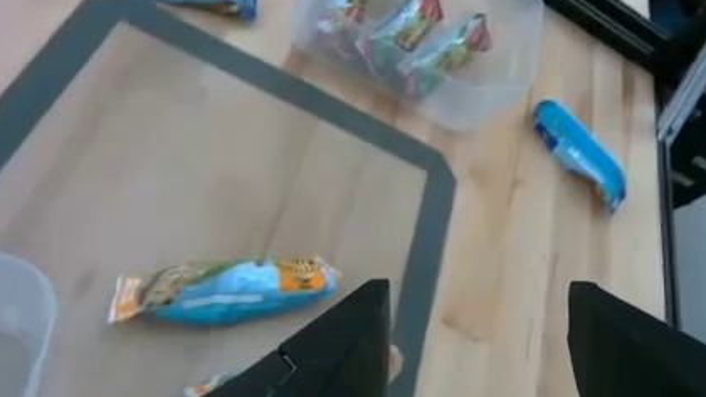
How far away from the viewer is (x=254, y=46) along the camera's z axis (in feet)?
1.410

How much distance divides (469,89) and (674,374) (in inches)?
14.99

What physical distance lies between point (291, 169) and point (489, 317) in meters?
0.184

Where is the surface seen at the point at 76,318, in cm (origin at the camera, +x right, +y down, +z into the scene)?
(-14.4, 6.4, 30.8)

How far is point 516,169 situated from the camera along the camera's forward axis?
0.483 metres

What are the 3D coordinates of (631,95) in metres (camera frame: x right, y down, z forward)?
(0.332, -0.124, 0.613)

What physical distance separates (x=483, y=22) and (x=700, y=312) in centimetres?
169.5

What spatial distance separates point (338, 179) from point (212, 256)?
0.108 metres

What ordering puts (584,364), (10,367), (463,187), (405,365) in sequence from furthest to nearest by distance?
(463,187) > (405,365) > (10,367) > (584,364)

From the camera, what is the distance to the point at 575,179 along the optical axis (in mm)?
509

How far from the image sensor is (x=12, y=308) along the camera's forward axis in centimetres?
30.0

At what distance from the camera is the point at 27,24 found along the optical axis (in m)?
0.370

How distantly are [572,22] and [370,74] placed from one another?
1.080ft

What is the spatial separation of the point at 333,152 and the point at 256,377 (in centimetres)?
35.1

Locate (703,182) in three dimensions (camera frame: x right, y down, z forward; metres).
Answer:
(0.524, -0.025, 0.749)

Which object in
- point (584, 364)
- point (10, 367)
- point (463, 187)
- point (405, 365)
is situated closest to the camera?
point (584, 364)

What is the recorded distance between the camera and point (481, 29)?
52.1 centimetres

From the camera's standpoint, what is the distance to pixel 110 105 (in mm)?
367

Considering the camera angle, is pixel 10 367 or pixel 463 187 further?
pixel 463 187

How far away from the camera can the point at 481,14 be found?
0.519m

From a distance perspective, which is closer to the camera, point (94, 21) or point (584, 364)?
point (584, 364)

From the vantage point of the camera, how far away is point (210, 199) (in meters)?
0.364

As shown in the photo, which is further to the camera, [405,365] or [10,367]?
[405,365]
